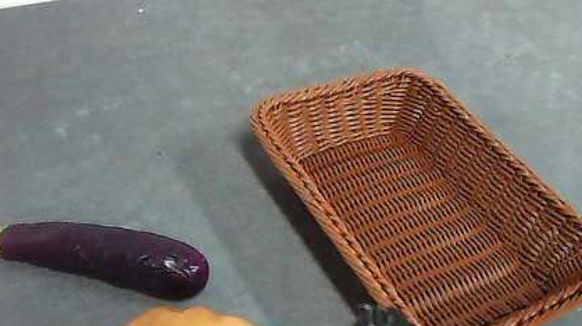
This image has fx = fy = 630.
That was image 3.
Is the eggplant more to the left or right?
left
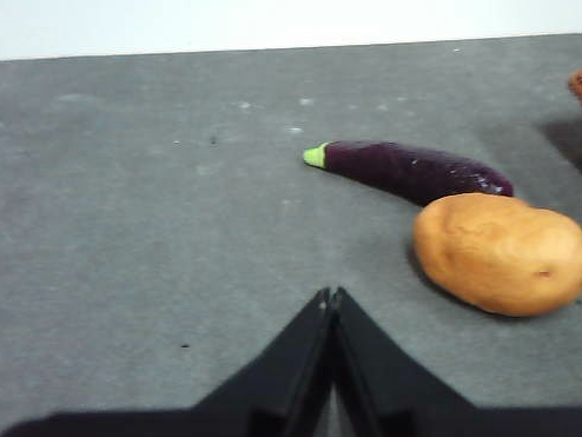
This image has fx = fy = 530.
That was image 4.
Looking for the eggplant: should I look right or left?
right
